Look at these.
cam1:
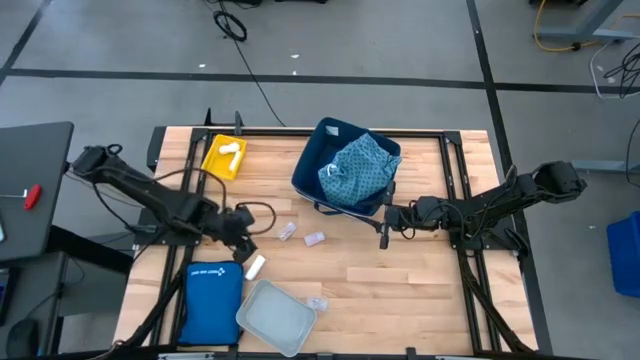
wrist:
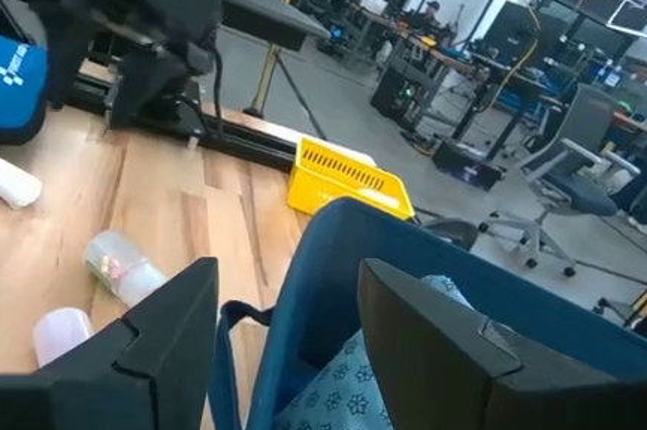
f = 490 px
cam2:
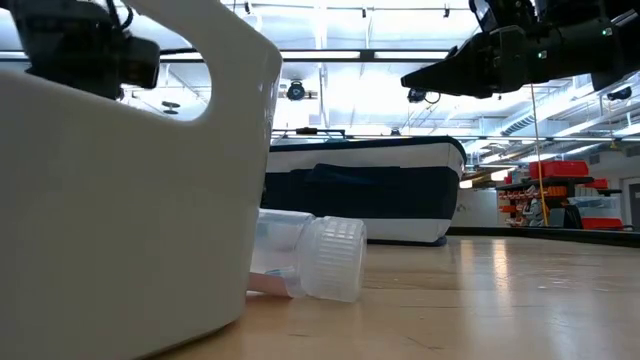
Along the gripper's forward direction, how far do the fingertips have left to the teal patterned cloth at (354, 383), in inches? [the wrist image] 3.7 in
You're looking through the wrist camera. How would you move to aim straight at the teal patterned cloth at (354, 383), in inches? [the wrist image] 1.6 in right and 4.5 in down
